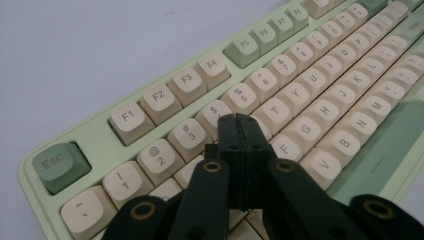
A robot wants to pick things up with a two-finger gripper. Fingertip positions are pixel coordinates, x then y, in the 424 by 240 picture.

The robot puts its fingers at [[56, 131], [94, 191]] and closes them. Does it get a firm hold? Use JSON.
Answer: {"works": false, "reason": "blocked"}

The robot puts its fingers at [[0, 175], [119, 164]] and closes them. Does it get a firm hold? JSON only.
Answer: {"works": false, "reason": "blocked"}

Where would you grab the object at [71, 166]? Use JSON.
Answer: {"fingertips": [[18, 192], [101, 143]]}

